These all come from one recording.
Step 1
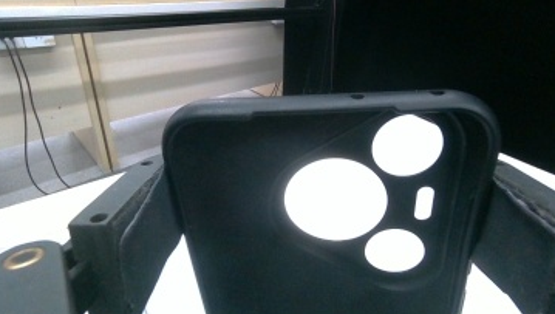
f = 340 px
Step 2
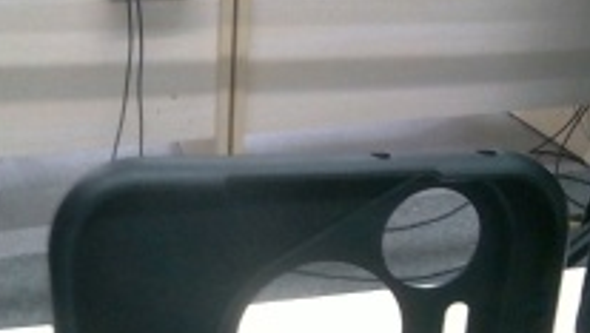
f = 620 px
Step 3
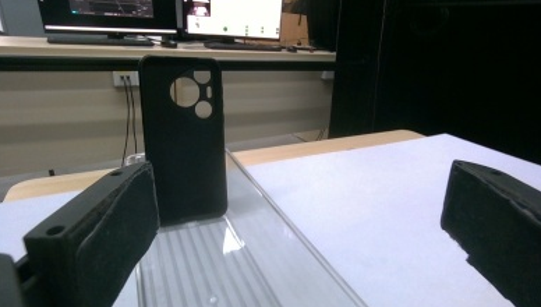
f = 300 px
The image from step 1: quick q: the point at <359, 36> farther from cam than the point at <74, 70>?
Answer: yep
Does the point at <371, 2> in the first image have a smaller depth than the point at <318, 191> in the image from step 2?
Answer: nope
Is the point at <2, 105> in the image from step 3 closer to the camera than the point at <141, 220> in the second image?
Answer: nope
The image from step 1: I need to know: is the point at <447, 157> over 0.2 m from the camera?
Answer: nope
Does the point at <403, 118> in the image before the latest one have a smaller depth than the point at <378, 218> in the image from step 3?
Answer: nope
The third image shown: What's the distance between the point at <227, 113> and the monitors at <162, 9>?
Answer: 0.65 m
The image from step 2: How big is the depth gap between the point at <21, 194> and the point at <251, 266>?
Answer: 1.55 m
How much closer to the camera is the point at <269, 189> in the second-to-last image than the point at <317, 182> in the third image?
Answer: 0.34 m
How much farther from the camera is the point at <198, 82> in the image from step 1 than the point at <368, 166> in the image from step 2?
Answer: 1.57 m
